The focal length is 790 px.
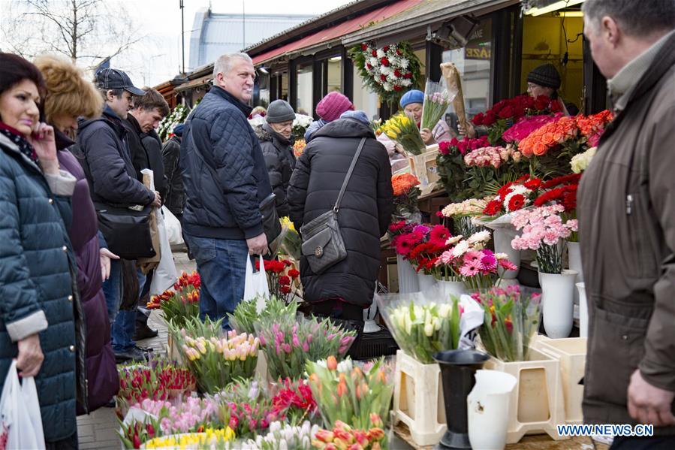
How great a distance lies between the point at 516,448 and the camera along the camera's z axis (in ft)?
9.99

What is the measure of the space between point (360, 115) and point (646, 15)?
341cm

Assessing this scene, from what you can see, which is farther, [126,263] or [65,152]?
[126,263]

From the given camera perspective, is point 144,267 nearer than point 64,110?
No

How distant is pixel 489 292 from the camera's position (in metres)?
3.30

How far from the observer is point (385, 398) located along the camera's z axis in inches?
117

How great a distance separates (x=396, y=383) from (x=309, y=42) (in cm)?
994

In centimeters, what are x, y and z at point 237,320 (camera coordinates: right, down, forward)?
(-54, 52, 427)

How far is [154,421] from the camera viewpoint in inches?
126

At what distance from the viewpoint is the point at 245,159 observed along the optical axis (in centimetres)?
469

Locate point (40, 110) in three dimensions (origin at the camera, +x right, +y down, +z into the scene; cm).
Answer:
(-119, -46, 315)

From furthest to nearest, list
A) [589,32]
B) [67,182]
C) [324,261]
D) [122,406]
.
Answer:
[324,261] → [122,406] → [67,182] → [589,32]

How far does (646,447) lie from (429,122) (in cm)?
458

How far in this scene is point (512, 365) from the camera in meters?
3.08

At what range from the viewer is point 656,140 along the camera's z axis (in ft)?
6.41

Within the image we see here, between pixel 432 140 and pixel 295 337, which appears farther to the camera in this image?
pixel 432 140

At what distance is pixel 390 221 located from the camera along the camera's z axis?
562 centimetres

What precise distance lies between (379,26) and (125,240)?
3.09 m

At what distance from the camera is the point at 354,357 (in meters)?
5.62

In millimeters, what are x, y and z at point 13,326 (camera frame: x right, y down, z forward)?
(-1118, 350, 2723)

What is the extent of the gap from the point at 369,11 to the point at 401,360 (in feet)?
31.6

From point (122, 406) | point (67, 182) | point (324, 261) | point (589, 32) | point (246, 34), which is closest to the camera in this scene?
point (589, 32)

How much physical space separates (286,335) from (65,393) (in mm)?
1196
